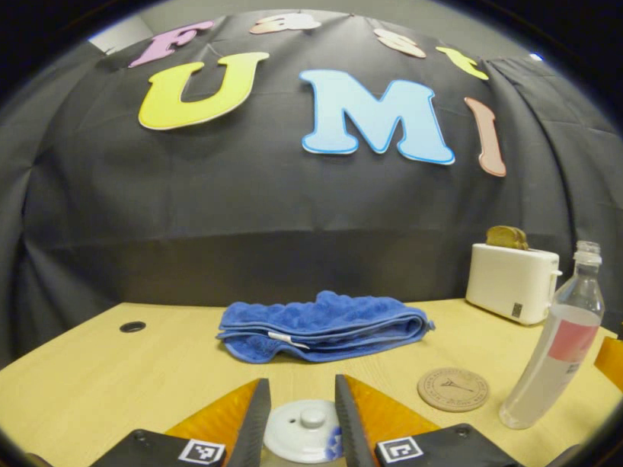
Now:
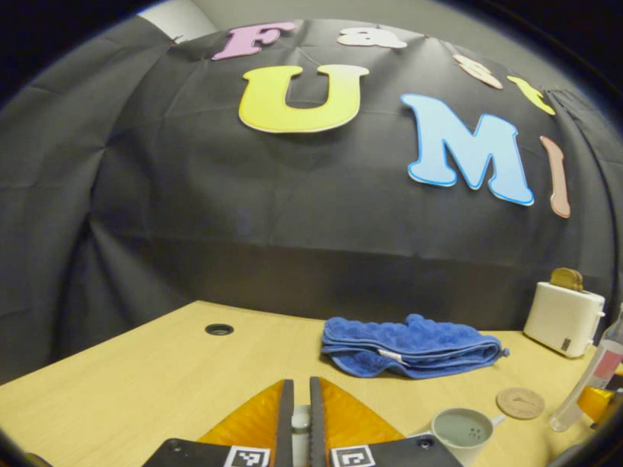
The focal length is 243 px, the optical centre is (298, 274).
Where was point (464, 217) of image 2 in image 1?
[373, 183]
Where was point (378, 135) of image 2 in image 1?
[275, 115]
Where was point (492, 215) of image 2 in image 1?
[406, 179]
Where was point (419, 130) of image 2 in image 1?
[316, 103]
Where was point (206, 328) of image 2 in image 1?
[121, 327]
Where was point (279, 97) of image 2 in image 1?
[177, 94]
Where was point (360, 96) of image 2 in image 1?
[255, 79]
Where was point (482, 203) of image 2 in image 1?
[392, 167]
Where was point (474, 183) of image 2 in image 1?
[380, 147]
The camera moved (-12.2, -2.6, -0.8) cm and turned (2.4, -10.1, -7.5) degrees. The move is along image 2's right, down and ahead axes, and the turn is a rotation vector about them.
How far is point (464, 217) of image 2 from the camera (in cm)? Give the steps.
Same point in image 1: (373, 183)
Lens distortion: too large to triangulate
Depth by eye ≈ 47.4 cm
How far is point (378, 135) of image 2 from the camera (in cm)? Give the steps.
Same point in image 1: (275, 115)
Lens distortion: too large to triangulate
Depth by eye ≈ 48.4 cm
